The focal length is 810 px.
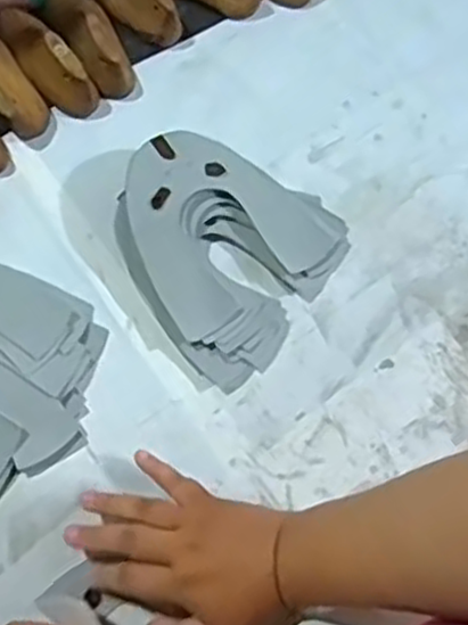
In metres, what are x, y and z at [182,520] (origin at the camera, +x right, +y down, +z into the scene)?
(-0.036, 0.143, 0.574)

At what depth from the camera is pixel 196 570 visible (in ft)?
1.84

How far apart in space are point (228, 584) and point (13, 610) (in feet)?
0.53

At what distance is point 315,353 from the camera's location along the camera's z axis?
26.67 inches

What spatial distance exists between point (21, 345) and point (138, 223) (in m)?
0.13

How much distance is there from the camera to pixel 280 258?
0.69 meters

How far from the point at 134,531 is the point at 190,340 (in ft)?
0.53

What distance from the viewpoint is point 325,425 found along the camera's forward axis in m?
0.65

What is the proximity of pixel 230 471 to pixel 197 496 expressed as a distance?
4.7 centimetres

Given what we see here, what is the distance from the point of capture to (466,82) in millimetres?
794

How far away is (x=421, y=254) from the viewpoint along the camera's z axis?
2.354 feet

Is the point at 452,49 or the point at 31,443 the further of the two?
the point at 452,49

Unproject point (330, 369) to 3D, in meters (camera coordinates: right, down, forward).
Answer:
(0.080, 0.046, 0.673)

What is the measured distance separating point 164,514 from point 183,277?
0.625ft

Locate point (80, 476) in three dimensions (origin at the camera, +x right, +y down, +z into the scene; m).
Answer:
(-0.118, 0.124, 0.627)

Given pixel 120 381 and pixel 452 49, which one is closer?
pixel 120 381

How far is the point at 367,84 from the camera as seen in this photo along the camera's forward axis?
77.7 centimetres

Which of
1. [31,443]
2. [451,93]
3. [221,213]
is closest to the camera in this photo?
[31,443]

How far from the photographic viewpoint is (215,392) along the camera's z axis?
0.66 metres

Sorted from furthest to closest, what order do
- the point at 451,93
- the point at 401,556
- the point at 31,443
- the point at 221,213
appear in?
the point at 451,93, the point at 221,213, the point at 31,443, the point at 401,556

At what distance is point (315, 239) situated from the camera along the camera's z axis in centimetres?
69.8

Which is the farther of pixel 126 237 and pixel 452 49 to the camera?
pixel 452 49

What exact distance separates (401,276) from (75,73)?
0.34 meters
